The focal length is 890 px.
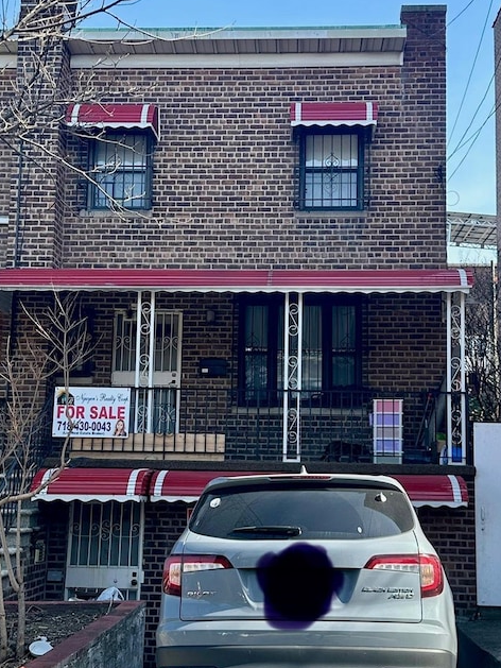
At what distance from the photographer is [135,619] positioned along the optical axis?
772 centimetres

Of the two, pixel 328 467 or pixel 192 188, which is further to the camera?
pixel 192 188

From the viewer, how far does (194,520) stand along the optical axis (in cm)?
524

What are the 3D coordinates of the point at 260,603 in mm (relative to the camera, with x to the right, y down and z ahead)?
(55, 1468, 4798)

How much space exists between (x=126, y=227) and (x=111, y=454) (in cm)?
375

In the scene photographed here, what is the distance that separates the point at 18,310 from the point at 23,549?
376 cm

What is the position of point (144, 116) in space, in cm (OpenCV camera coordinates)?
(-155, -320, 1319)

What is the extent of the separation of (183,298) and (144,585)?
4.20 meters

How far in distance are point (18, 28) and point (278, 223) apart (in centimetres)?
688

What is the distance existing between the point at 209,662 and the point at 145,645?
6289 millimetres

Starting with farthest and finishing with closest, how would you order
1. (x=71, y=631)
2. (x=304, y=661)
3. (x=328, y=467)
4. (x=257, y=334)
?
(x=257, y=334)
(x=328, y=467)
(x=71, y=631)
(x=304, y=661)

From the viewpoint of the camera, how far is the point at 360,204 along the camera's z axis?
13.2 meters

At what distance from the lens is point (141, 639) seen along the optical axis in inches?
318

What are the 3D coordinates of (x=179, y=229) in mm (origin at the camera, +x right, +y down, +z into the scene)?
(-1054, -1554, 13360)

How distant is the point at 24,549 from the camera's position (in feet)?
34.4

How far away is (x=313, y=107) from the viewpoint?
520 inches

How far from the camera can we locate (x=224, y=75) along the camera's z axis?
13734mm

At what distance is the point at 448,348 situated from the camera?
11243 millimetres

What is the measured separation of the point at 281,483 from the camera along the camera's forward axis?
522 centimetres

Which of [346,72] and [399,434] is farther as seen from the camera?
[346,72]

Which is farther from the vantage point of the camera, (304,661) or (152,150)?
(152,150)

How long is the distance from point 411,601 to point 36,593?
23.7 ft

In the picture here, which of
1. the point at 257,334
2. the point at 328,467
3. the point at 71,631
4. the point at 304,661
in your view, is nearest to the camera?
the point at 304,661
